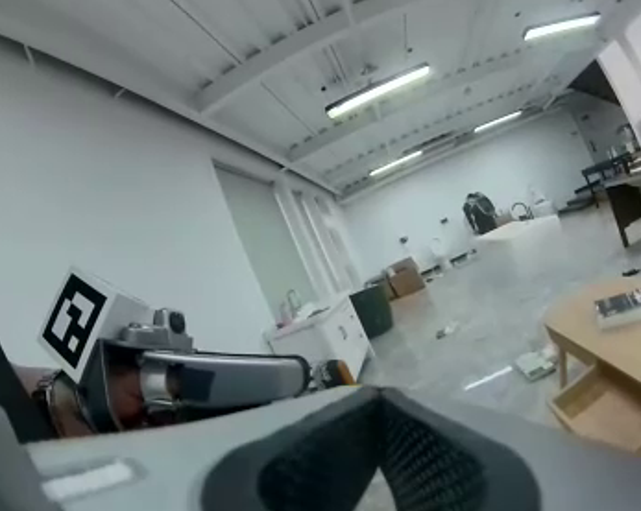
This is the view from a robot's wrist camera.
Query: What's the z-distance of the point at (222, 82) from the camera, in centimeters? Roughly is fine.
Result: I'd say 214 centimeters.
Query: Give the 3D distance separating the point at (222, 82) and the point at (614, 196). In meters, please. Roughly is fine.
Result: ~3.89 meters
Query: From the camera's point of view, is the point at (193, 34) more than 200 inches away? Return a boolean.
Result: False
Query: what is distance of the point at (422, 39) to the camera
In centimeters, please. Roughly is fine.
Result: I'd say 236 centimeters.
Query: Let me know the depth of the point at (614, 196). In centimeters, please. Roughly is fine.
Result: The depth is 181 centimeters.
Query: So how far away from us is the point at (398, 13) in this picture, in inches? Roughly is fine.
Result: 67 inches, roughly.
